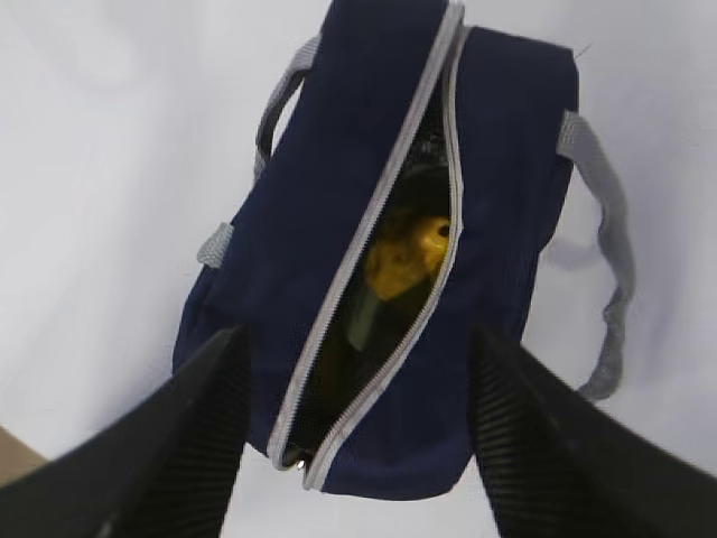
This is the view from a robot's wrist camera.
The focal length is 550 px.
L/R offset from the gripper to the pear @ <403, 256>: 3.0 centimetres right
sideways move to the lunch bag @ <492, 167>: 6.1 centimetres right
the lunch bag @ <492, 167> z-depth: 23.5 centimetres
fingertip plane to the pear @ <403, 256>: 17.5 centimetres
the lunch bag @ <492, 167> vert. offset from the gripper axis, wrist cam: 0.8 centimetres up
